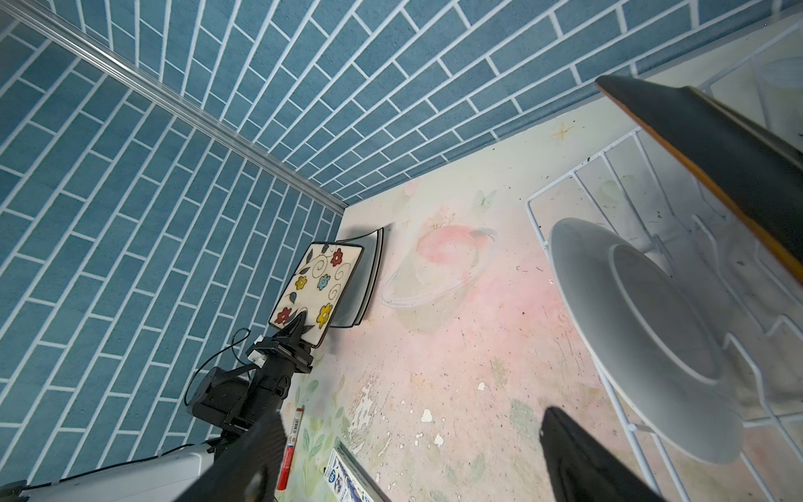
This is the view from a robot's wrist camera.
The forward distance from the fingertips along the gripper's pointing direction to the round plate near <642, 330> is 8.0 centimetres.
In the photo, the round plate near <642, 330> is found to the right of the gripper.
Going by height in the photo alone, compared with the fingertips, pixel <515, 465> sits lower.
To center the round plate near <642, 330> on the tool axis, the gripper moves 15.2 centimetres right and 3.0 centimetres down.
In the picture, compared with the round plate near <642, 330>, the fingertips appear lower.
